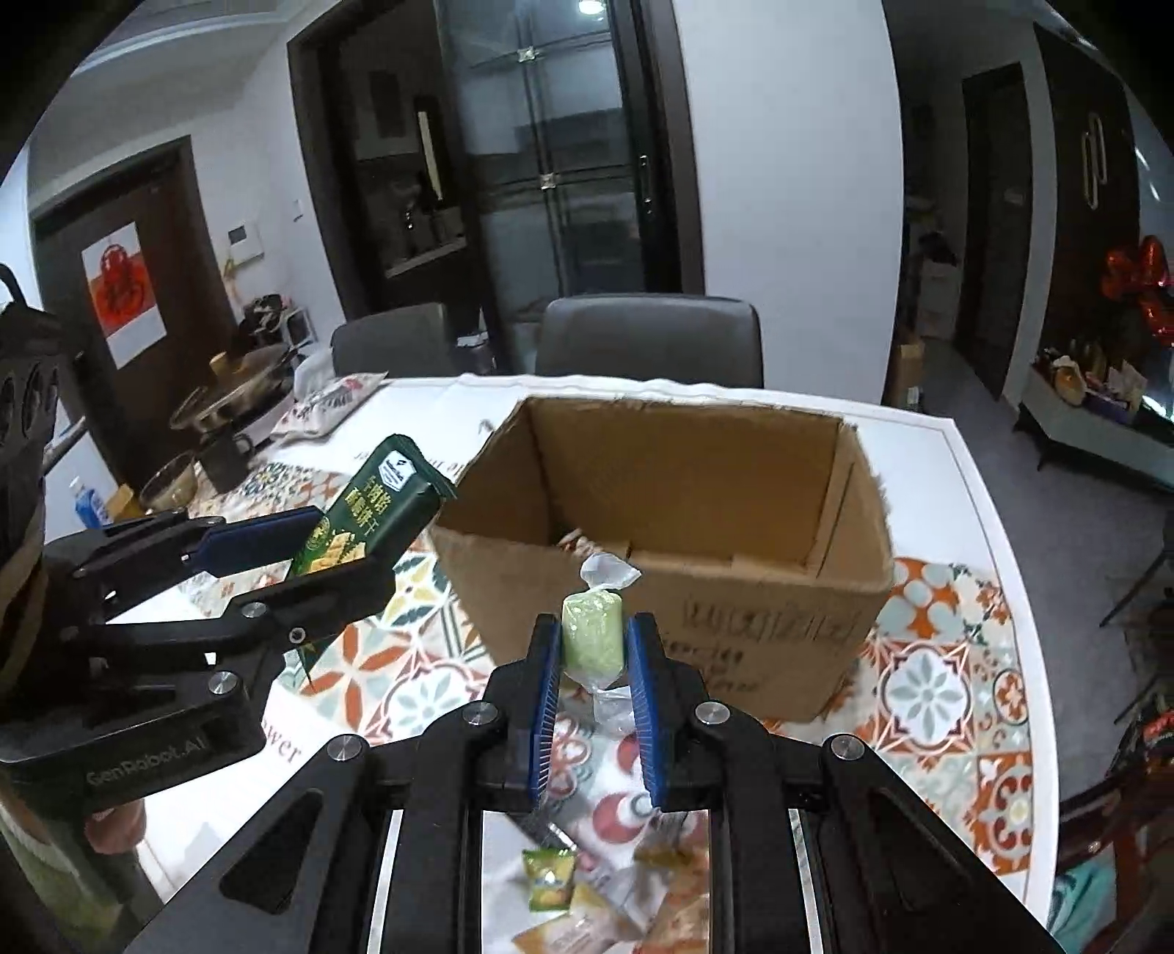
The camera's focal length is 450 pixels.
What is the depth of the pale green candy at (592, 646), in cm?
12.5
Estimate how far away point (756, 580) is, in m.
0.174
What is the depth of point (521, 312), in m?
1.617
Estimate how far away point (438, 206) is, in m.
2.702
